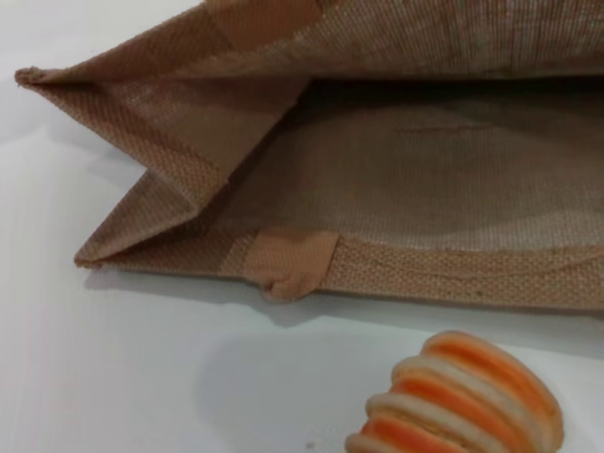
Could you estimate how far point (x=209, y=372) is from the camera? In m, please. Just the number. 0.235
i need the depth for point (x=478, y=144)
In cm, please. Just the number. 32.0
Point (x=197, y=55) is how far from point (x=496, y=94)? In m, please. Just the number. 0.186
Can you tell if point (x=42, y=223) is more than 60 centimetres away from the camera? Nope
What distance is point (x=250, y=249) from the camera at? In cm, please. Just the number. 27.3
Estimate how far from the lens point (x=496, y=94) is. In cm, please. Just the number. 35.0
